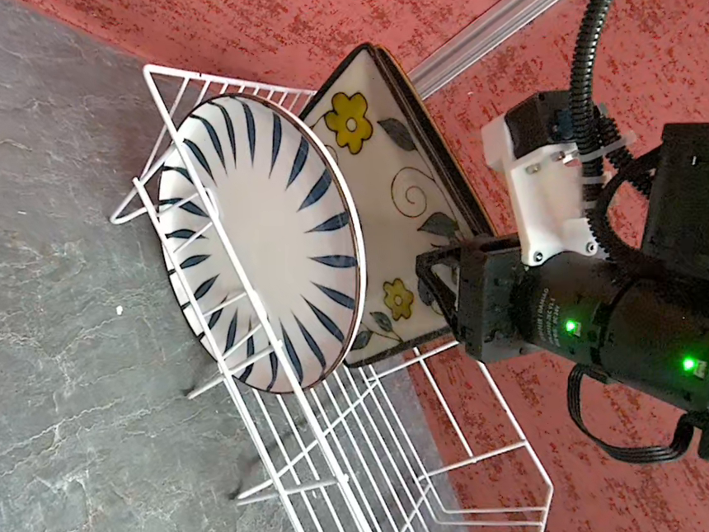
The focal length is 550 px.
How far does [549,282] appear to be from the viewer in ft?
1.18

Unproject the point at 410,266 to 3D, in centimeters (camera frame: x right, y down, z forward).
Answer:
(3.8, 0.1, 48.1)

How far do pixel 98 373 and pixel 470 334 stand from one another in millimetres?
245

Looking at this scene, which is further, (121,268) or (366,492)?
(366,492)

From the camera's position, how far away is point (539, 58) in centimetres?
80.9

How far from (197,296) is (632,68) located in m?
0.58

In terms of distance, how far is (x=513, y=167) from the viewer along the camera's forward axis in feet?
1.20

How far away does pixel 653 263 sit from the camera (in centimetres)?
33.2

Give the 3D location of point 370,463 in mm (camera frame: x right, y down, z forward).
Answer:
(10, 188, 593)

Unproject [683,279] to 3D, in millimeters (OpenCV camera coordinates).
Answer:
(148, 6, 319)

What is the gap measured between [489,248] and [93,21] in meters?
0.44

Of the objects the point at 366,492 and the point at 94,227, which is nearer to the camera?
the point at 94,227

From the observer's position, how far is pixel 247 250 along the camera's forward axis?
1.297ft

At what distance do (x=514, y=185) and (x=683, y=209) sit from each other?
8.8 cm

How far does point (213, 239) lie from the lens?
42.7cm

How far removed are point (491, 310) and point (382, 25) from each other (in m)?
0.48

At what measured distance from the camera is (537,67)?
80.9 centimetres

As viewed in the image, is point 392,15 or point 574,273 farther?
point 392,15

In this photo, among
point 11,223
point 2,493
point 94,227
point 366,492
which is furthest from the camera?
point 366,492

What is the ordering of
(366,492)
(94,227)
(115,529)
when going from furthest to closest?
(366,492)
(94,227)
(115,529)

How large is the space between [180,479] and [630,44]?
0.69 metres

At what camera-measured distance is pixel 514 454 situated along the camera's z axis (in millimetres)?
774

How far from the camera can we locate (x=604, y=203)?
13.62 inches
